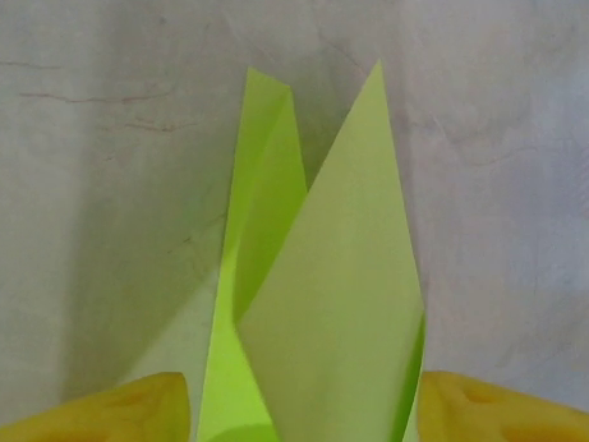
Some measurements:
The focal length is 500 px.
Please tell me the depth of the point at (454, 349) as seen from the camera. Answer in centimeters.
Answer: 20.0 cm
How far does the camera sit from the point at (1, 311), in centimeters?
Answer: 8.2 cm
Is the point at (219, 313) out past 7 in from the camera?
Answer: no
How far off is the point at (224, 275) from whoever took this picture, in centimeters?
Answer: 11.5 cm
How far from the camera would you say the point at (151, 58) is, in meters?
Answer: 0.099 m
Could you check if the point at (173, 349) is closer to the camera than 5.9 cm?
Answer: no
